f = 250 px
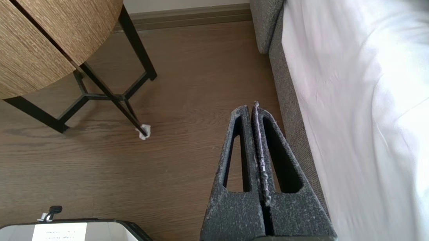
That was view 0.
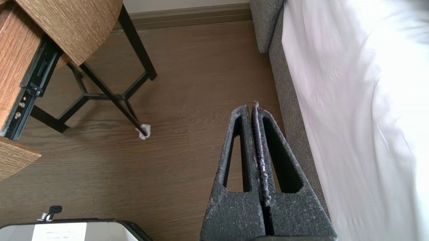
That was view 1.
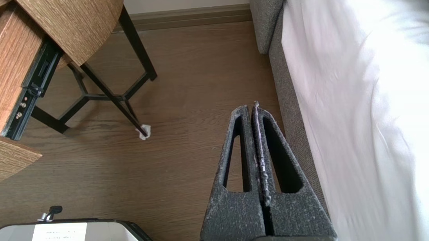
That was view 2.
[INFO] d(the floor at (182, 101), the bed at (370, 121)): 0.667 m
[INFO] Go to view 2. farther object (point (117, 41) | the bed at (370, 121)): point (117, 41)
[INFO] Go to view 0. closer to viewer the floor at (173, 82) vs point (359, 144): point (359, 144)
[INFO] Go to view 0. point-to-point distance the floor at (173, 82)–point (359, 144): 0.706 m
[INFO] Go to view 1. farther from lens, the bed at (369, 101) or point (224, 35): point (224, 35)
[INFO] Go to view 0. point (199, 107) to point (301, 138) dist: 0.414 m
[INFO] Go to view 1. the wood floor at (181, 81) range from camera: 0.921 m
